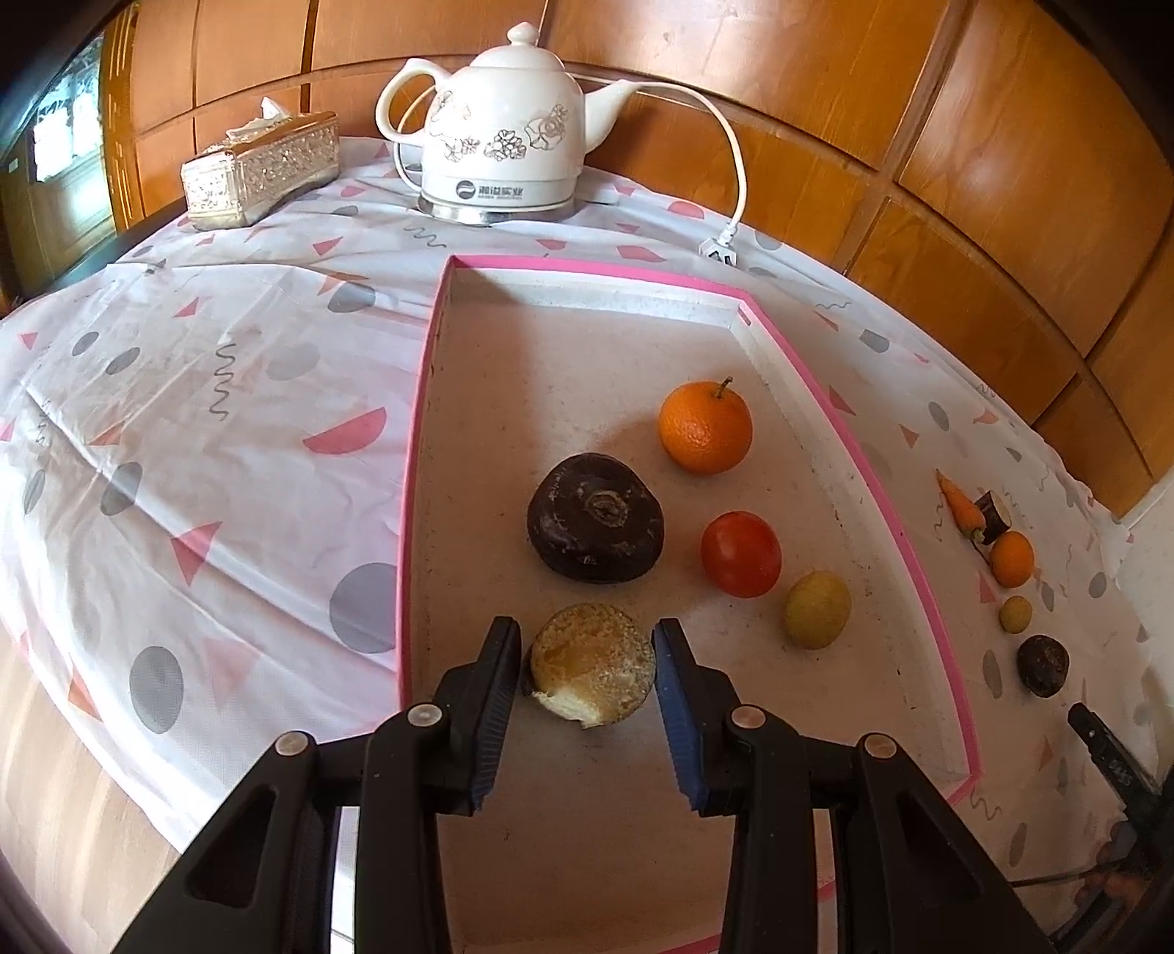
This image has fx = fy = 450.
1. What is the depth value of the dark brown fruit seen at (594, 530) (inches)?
5.4 inches, roughly.
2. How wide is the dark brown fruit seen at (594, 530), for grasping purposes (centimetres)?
Best guess: 4.1 centimetres.
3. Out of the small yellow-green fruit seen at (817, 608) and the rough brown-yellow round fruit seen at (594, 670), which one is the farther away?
That would be the small yellow-green fruit.
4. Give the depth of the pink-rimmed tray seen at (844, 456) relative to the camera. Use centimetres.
Close to 18.9 centimetres.
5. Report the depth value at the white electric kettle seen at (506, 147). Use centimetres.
Maybe 26.6 centimetres.
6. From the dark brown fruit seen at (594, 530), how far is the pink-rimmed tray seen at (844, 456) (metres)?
approx 0.136 metres
